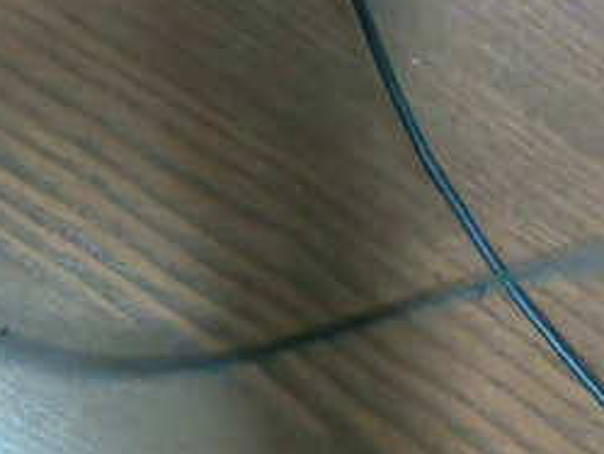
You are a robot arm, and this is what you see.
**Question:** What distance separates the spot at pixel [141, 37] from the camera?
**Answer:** Roughly 10.5 in from the viewpoint.

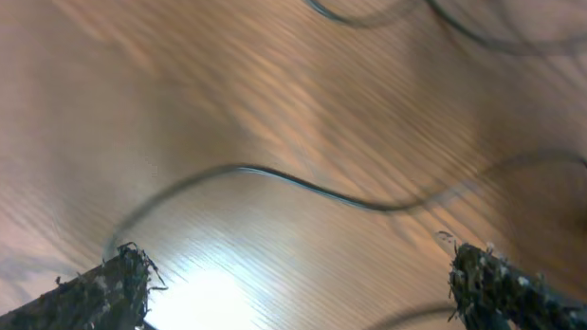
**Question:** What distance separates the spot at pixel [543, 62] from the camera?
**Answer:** Roughly 11.2 in from the viewpoint.

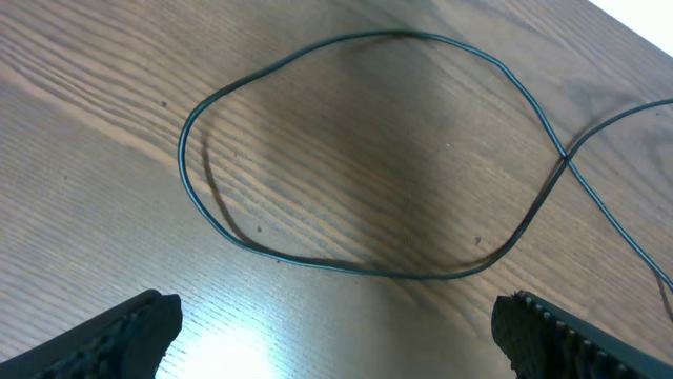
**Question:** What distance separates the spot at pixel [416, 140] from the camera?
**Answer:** Roughly 11.8 in from the viewpoint.

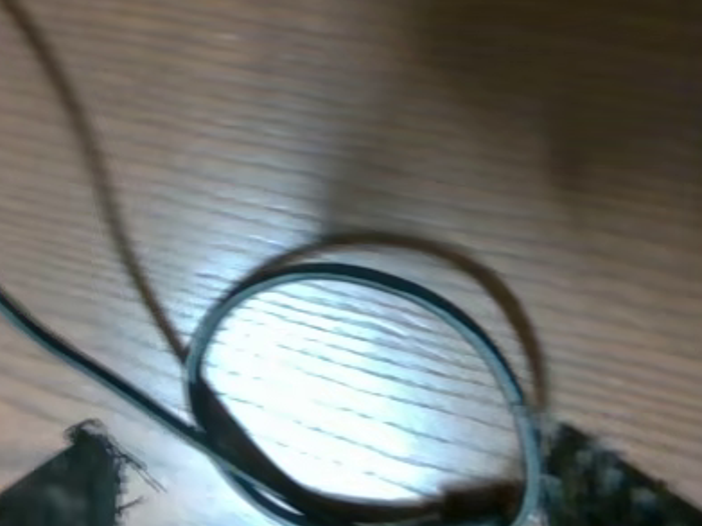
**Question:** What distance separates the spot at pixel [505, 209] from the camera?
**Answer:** Roughly 5.8 in from the viewpoint.

